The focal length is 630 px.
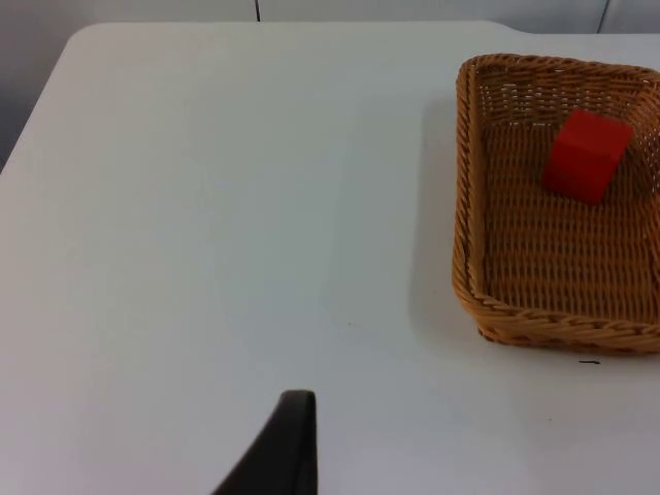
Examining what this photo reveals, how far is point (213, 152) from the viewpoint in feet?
1.939

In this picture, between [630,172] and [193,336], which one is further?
[630,172]

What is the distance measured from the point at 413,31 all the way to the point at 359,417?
47.3cm

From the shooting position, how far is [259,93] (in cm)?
64.9

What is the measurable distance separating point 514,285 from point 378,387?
0.427 ft

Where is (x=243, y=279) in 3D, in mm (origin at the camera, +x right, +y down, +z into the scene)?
(-70, 16, 494)

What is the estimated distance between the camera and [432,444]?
406 millimetres

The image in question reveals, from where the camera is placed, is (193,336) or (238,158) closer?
(193,336)

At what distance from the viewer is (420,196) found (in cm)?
54.8

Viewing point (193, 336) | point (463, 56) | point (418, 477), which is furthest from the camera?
point (463, 56)

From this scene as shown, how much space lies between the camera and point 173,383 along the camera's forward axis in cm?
43.8

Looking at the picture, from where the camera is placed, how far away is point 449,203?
0.542 m

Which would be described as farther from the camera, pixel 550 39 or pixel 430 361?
pixel 550 39

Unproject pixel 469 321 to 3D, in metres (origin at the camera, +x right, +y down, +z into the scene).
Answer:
(0.100, 0.046, 0.465)

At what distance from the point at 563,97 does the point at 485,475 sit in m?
0.354

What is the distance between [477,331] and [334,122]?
0.870 ft

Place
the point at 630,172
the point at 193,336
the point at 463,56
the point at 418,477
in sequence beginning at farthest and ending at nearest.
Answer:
1. the point at 463,56
2. the point at 630,172
3. the point at 193,336
4. the point at 418,477

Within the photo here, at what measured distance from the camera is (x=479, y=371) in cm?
43.8

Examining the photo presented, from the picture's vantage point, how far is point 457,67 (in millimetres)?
670

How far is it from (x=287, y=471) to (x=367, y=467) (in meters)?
0.293

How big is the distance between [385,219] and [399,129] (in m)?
0.119

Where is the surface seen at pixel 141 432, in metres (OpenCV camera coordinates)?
(-0.125, 0.113, 0.415)

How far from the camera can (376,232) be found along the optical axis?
522mm
